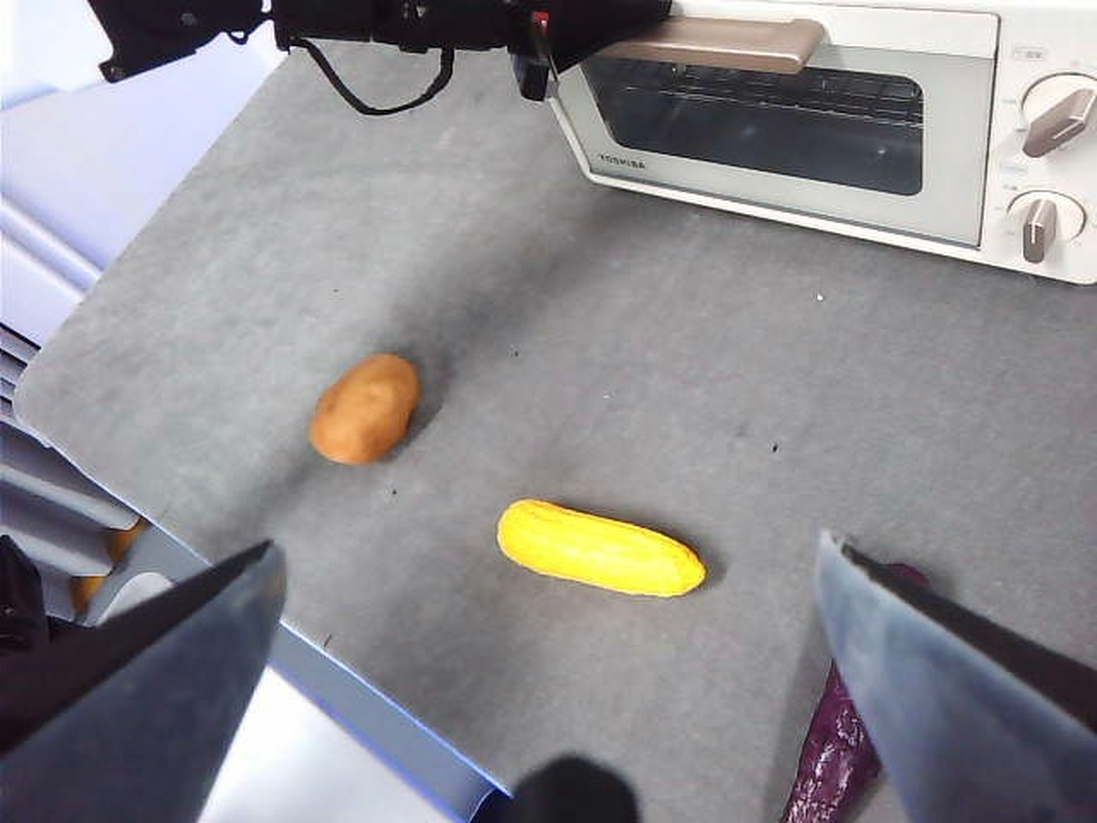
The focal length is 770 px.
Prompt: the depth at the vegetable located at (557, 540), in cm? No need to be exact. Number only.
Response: 47

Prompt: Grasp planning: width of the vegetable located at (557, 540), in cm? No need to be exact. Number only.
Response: 4

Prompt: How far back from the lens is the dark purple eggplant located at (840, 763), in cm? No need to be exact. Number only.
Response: 37

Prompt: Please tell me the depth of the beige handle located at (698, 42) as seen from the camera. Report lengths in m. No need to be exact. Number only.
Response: 0.41

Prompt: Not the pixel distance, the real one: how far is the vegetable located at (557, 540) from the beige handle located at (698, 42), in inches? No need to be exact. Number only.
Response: 11

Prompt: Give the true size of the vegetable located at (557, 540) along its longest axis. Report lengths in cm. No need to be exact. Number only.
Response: 13

